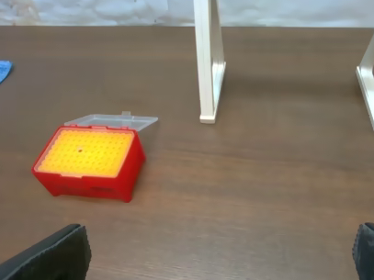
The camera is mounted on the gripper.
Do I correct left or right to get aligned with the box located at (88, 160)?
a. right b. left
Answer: b.
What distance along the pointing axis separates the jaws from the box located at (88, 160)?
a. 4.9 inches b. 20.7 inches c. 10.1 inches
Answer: c.
